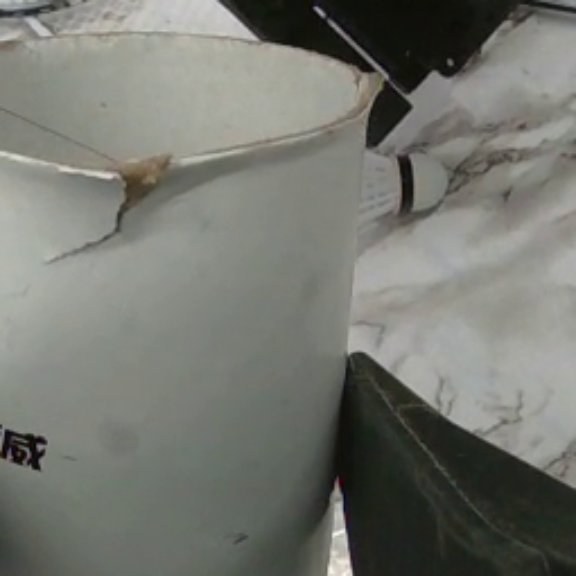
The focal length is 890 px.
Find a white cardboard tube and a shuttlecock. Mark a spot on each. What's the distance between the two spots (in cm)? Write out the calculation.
White cardboard tube: at (134, 204), depth: about 10.0 cm
Shuttlecock: at (409, 181), depth: about 39.7 cm
Difference in the image plane: about 11.1 cm
Depth difference = 39.7 - 10.0 = 29.7 cm
Total distance = sqrt(difference in the image plane^2 + depth difference^2) = sqrt(11.1^2 + 29.7^2) = 31.7 cm
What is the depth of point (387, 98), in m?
0.318
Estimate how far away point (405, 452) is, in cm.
10.1
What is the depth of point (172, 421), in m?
0.109
